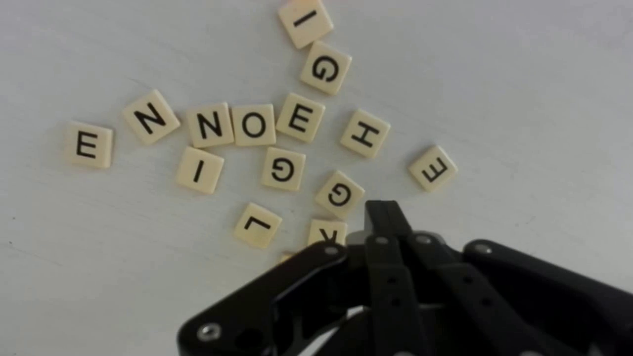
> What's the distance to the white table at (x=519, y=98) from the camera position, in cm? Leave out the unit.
18
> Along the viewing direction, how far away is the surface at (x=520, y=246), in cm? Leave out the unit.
20
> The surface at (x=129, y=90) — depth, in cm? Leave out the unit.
16
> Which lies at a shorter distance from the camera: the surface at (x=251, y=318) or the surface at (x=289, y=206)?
surface at (x=251, y=318)
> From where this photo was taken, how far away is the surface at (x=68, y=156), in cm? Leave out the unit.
16
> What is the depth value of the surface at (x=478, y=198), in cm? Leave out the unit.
19
